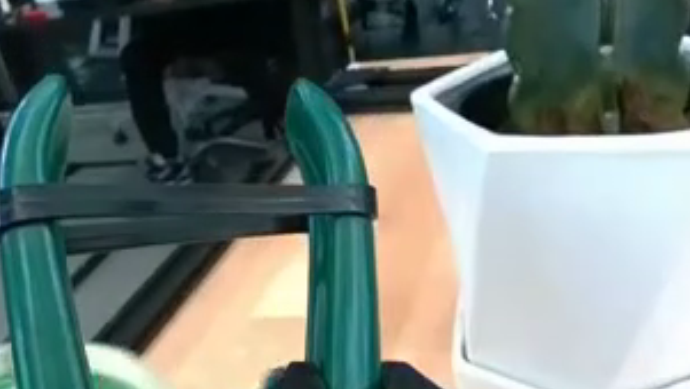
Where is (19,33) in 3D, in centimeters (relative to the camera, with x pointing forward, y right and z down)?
(214.1, -95.8, -47.4)

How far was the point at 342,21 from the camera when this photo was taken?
2535mm

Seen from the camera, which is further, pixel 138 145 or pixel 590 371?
pixel 138 145

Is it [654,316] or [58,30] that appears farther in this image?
[58,30]

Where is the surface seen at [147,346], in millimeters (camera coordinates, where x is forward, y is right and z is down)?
(428, -118, 91)

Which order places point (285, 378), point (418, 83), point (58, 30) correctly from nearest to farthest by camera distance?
point (285, 378)
point (418, 83)
point (58, 30)

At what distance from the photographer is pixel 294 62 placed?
2355mm

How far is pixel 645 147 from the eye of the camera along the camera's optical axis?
0.840 ft

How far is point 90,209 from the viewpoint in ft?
0.325

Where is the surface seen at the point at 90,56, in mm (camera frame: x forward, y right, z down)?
(3631, -1262, -683)

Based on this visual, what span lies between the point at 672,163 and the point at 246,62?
90.52 inches

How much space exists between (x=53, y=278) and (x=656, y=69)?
0.846 ft

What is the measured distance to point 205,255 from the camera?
497mm

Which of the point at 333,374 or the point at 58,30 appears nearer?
the point at 333,374

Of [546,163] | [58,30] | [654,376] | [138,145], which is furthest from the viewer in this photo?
[138,145]

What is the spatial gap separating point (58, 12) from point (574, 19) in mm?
2112

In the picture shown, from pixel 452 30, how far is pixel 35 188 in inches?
144.45

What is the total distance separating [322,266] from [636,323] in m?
0.221

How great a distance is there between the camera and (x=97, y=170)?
3.024 m

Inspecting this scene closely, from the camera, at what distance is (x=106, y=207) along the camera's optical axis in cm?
10.0

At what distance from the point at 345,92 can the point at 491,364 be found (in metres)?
0.474

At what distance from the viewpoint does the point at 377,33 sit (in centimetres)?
363.1

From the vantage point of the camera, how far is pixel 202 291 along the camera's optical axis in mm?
479
